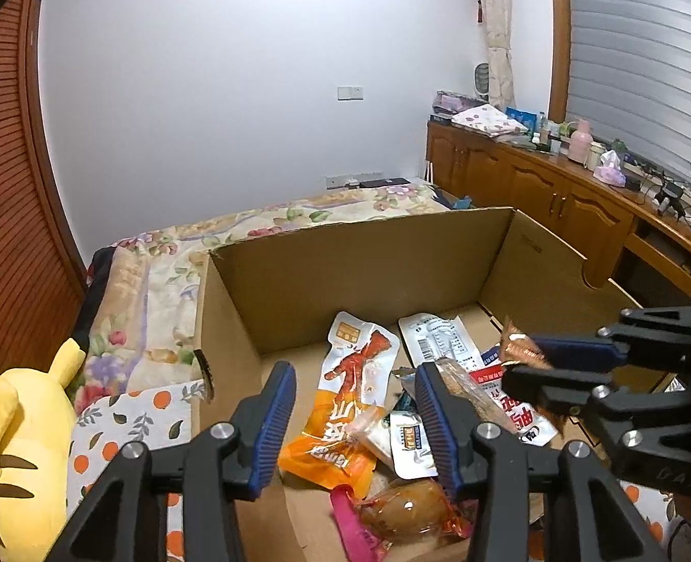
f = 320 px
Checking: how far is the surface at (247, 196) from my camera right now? about 1.9m
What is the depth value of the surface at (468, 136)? about 1.7m
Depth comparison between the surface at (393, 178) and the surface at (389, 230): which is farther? the surface at (393, 178)
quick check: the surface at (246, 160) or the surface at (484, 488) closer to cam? the surface at (484, 488)
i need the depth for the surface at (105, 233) about 1.6m
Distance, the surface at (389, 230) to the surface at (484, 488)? about 0.2m
